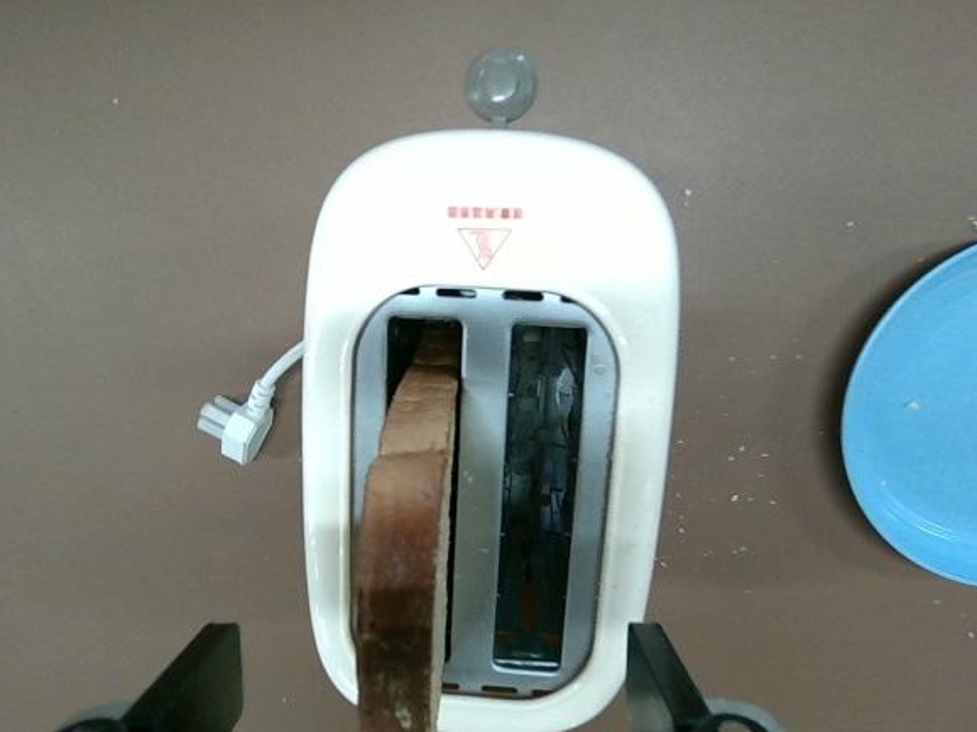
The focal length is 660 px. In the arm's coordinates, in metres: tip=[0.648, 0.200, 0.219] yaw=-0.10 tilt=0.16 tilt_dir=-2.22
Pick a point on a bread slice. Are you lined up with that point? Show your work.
Bread slice: at (401, 597)
Going straight down, the gripper lands at: (436, 637)
Error right in the picture ~ -0.007 m
Error up in the picture ~ 0.014 m
Picture right, in the arm's axes = (cos(yaw), sin(yaw)) = (cos(-0.10), sin(-0.10)) = (0.995, -0.100)
Picture up, in the arm's axes = (-sin(yaw), cos(yaw)) = (0.100, 0.995)
Move = error right * picture right + error up * picture up = -0.007 * (0.995, -0.100) + 0.014 * (0.100, 0.995) = (-0.006, 0.015) m
New position = tip + move = (0.648, 0.200) + (-0.006, 0.015) = (0.642, 0.215) m
Distance to move = sqrt((-0.006)**2 + 0.015**2) = 0.016 m
Lined up (within 0.02 m)? 0.016 < 0.02, so yes
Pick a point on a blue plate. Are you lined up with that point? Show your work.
Blue plate: at (928, 408)
Going straight down, the gripper lands at: (436, 637)
Error right in the picture ~ 0.243 m
Error up in the picture ~ 0.000 m
Picture right, in the arm's axes = (cos(yaw), sin(yaw)) = (cos(-0.10), sin(-0.10)) = (0.995, -0.100)
Picture up, in the arm's axes = (-sin(yaw), cos(yaw)) = (0.100, 0.995)
Move = error right * picture right + error up * picture up = 0.243 * (0.995, -0.100) + 0.000 * (0.100, 0.995) = (0.242, -0.024) m
New position = tip + move = (0.648, 0.200) + (0.242, -0.024) = (0.890, 0.176) m
Distance to move = sqrt(0.242**2 + (-0.024)**2) = 0.243 m
Lined up (within 0.02 m)? 0.243 >= 0.02, so no
